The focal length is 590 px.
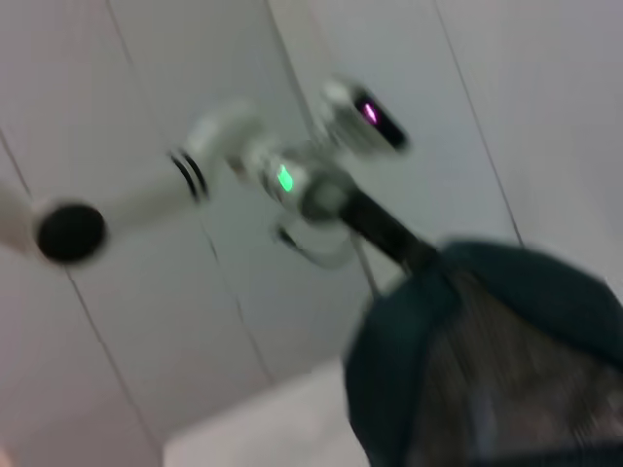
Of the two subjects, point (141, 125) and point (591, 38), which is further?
point (141, 125)

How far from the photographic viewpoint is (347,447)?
70.2cm

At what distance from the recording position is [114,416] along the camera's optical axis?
1.604 metres

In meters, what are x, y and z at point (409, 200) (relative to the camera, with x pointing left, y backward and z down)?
(-0.178, -1.146, -0.070)

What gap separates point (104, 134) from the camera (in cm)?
143.2

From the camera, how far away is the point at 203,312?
157.5 centimetres

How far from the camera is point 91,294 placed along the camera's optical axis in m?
1.521

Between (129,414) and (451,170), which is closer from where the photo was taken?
(451,170)

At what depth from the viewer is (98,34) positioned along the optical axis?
4.589 feet

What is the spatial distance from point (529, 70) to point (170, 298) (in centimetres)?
112.2

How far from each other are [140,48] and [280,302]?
72.5 cm

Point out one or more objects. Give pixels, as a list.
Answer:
- bag (488, 359)

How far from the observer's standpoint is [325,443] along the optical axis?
72.5 cm

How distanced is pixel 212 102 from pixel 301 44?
0.916 ft

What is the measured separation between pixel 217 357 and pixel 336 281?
0.385 m

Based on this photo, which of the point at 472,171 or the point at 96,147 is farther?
the point at 96,147

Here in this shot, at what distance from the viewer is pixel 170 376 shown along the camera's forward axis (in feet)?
5.252

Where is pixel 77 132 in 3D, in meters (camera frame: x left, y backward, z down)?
(0.576, -1.423, -0.249)
